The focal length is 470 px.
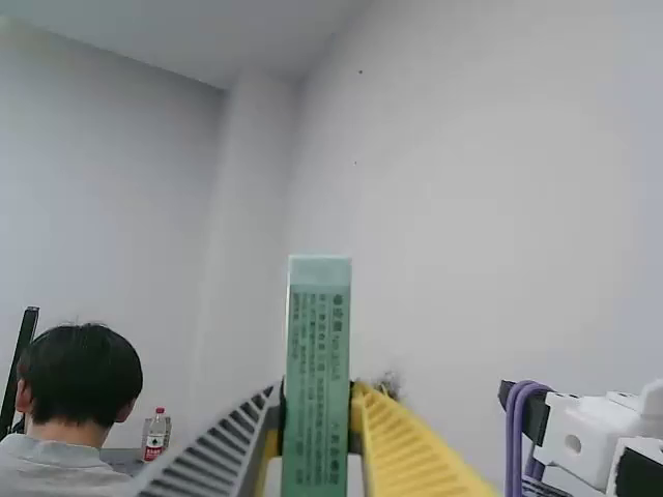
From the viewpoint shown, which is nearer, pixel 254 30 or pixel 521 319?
pixel 521 319

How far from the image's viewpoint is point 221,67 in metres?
2.297

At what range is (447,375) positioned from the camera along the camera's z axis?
3.582ft

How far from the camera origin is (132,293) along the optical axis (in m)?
1.961

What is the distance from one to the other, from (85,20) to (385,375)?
1899 millimetres

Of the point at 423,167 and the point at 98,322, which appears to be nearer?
the point at 423,167

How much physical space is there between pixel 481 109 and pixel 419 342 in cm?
61.0

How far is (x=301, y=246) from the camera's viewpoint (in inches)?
77.27

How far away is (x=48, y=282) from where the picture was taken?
73.20 inches

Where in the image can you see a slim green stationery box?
[318,353]

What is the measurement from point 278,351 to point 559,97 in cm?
140.8

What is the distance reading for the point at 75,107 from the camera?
2059 millimetres

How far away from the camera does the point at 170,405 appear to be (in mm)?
1899

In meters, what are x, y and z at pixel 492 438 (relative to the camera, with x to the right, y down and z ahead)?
(0.344, 0.387, 0.943)

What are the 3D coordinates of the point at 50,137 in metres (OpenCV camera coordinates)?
(-1.134, -0.451, 1.991)

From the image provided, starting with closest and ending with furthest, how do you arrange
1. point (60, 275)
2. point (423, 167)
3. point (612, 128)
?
point (612, 128), point (423, 167), point (60, 275)

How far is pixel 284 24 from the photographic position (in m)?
2.044

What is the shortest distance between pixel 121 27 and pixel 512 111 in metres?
1.729
